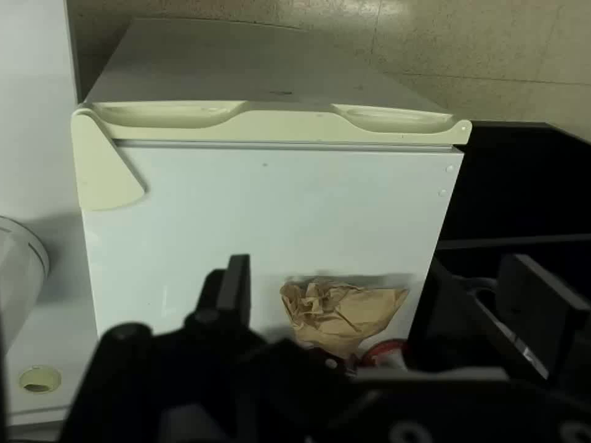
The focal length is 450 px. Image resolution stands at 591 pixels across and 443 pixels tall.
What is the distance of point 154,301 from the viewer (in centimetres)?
60.3

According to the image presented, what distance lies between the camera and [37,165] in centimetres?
63.7

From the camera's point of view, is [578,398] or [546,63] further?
[546,63]

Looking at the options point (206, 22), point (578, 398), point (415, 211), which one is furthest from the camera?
point (206, 22)

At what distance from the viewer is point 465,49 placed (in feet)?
5.032

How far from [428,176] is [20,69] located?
54.4cm

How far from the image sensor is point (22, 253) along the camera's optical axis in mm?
626

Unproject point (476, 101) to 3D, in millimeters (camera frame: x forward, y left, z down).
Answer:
(1634, -649, -433)

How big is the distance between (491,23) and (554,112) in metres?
0.467

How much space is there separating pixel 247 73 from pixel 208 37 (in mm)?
404

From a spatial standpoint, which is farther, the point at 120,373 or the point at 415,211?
the point at 415,211

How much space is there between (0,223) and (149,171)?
1.009 ft

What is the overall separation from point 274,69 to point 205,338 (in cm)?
66.5

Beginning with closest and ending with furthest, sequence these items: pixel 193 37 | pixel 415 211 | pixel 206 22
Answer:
pixel 415 211
pixel 193 37
pixel 206 22

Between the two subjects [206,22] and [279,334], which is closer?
[279,334]

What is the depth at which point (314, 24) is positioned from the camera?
1.391 m

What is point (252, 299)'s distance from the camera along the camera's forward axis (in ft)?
2.073

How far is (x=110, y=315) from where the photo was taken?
0.600m

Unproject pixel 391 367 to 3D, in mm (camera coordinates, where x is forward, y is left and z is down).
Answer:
(708, -151, 228)

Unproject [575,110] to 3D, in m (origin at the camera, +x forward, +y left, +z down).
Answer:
(1.747, -1.075, -0.426)

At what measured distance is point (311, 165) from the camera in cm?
55.7

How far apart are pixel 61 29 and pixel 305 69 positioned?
0.376 metres

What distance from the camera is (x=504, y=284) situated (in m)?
0.157
